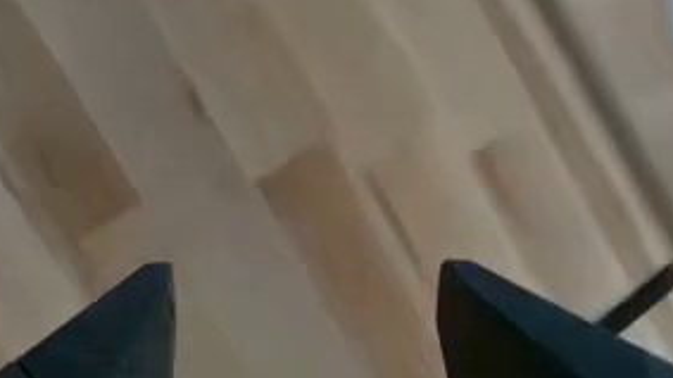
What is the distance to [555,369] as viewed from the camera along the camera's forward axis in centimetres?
7.7

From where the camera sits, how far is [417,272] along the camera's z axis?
0.363 meters

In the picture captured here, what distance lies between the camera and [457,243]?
37.0cm

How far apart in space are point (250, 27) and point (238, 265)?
0.103 meters

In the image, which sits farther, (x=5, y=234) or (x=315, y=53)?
(x=315, y=53)

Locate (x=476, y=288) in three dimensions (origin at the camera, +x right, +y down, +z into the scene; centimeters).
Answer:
(1.7, 1.2, 9.7)

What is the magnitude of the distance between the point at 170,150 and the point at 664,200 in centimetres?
25.1

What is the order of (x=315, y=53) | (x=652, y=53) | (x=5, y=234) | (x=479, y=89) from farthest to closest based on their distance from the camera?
(x=652, y=53) → (x=479, y=89) → (x=315, y=53) → (x=5, y=234)

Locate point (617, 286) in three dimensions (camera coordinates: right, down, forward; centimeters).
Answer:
(13.7, 4.8, 40.1)

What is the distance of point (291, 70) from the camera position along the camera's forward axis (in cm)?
33.8

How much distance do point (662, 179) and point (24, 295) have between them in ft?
1.021

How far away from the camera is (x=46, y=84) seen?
0.302m

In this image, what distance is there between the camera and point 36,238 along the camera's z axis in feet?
0.994

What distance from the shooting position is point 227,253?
33.1cm

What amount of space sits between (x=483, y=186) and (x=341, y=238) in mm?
75

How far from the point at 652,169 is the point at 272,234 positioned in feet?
0.655

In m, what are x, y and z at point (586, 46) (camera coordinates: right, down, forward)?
(0.120, -0.070, 0.389)

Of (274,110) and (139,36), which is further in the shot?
(274,110)

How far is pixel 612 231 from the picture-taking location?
15.70 inches

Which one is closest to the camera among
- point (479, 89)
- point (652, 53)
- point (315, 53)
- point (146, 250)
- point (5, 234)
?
point (5, 234)

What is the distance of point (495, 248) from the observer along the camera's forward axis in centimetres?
37.7

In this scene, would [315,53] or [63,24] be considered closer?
[63,24]
